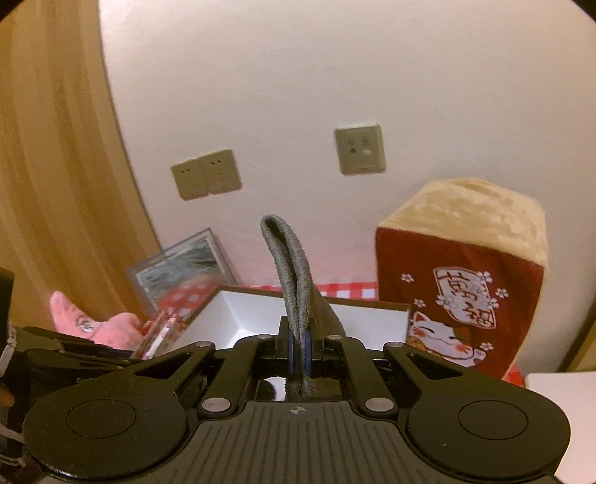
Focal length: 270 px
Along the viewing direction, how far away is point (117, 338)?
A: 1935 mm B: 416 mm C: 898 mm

B

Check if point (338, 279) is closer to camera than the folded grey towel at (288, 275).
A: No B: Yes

A

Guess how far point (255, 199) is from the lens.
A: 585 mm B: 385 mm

A

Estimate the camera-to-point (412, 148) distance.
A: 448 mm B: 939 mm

A

